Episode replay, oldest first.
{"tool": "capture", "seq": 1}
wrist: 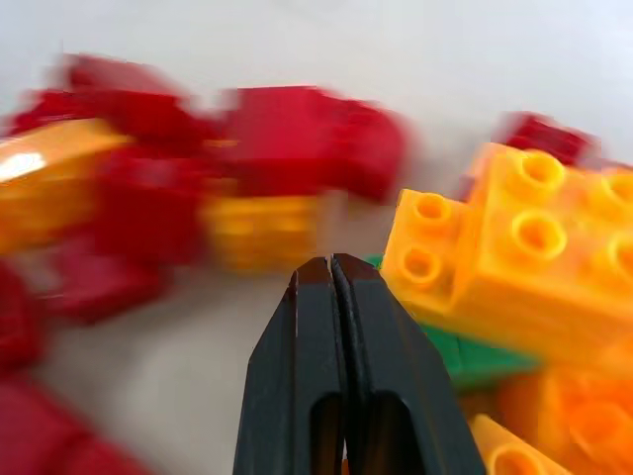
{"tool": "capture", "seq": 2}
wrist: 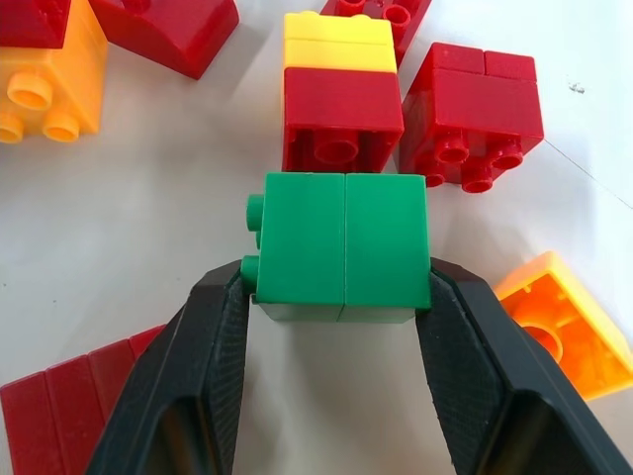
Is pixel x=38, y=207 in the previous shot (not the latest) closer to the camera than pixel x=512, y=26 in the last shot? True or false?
True.
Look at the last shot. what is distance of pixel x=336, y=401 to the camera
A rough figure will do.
10 cm.
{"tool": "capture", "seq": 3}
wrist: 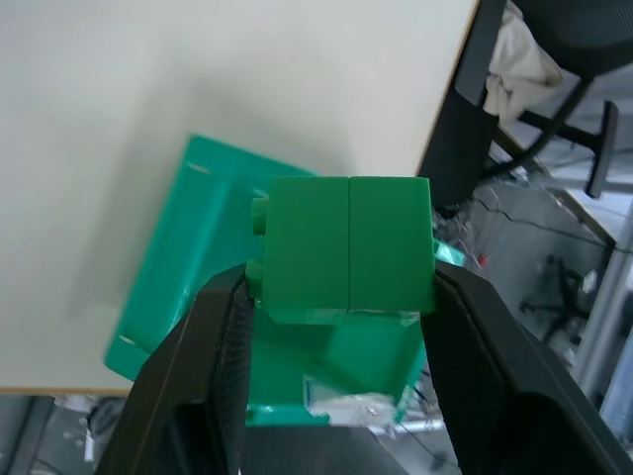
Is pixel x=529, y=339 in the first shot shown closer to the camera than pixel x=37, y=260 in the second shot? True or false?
True.
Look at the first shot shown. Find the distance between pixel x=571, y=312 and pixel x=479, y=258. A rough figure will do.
2 cm.
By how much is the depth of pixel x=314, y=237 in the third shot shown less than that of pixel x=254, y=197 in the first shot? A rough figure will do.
3 cm.
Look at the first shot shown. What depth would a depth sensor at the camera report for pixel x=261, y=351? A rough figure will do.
7 cm.
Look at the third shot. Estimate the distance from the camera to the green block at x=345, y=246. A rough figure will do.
9 cm.
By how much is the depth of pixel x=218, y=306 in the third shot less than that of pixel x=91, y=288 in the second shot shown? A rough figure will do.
4 cm.
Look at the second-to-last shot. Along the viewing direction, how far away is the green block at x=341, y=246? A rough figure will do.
8 cm.
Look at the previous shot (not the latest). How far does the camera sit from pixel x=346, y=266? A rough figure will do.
8 cm.
